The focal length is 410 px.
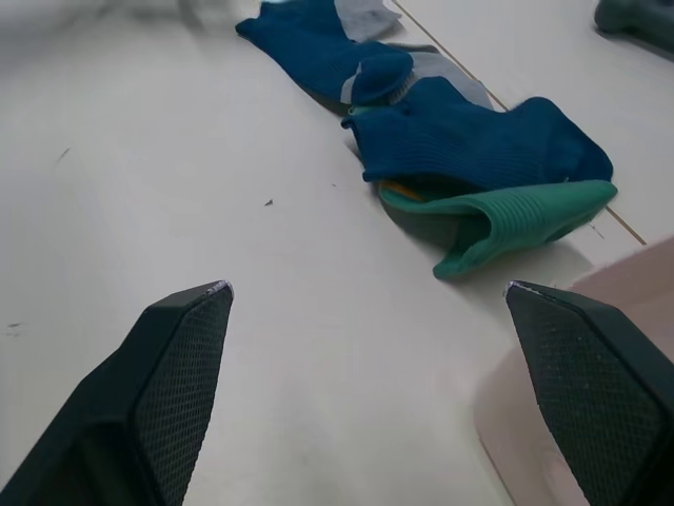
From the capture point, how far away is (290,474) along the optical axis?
207mm

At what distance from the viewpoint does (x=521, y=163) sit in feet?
0.961

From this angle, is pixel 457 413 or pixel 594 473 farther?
pixel 457 413

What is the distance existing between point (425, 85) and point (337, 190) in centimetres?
11.9

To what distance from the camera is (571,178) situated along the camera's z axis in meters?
0.330

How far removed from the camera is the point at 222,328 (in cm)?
9.8

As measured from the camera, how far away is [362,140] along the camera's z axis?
0.333 meters

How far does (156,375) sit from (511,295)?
0.082m

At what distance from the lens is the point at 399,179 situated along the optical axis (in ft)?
1.026

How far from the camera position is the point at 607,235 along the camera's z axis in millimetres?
336

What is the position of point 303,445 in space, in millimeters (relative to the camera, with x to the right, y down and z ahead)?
(-17, 103, 217)

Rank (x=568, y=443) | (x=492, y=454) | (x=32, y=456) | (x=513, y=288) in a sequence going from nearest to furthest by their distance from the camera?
(x=32, y=456) < (x=568, y=443) < (x=513, y=288) < (x=492, y=454)

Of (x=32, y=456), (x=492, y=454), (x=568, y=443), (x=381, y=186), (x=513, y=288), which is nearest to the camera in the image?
(x=32, y=456)

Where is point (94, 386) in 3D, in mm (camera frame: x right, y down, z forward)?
(-36, 20, 60)

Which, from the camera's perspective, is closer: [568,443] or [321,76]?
[568,443]

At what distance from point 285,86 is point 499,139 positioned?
217mm

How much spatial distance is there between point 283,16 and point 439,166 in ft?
0.923

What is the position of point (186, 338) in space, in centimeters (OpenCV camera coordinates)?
(-2.7, 1.6, 7.4)

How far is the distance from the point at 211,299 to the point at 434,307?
0.216m

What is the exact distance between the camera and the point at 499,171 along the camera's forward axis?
288mm

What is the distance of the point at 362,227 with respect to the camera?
318 mm

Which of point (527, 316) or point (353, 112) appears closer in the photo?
point (527, 316)

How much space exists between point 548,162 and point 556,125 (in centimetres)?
4.7
